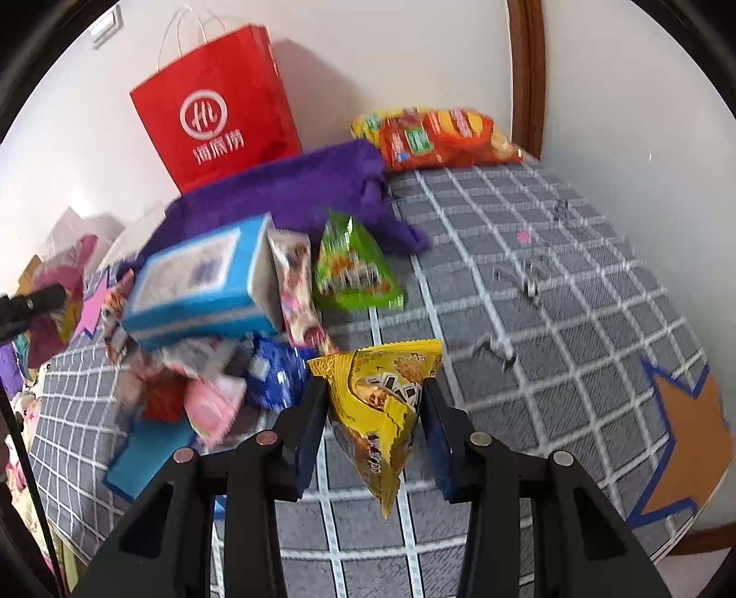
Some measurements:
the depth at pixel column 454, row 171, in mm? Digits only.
329
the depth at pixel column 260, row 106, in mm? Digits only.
309
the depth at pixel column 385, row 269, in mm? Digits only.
201
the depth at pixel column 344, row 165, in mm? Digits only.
356
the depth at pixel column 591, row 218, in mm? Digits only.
246
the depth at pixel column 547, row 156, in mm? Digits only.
453
